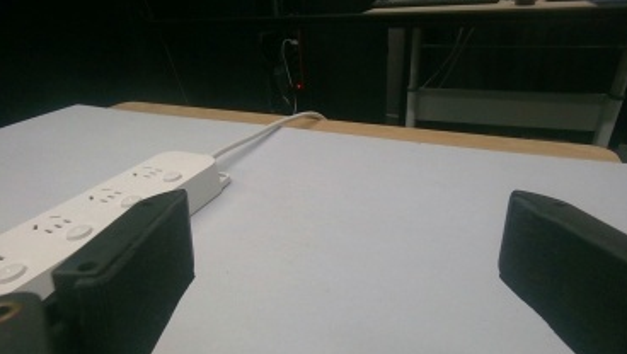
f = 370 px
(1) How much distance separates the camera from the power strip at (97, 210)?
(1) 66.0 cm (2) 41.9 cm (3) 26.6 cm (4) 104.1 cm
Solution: 3
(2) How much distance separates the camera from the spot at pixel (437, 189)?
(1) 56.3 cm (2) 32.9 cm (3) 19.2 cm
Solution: 2
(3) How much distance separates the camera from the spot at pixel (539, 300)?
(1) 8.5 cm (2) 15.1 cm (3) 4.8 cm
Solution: 1
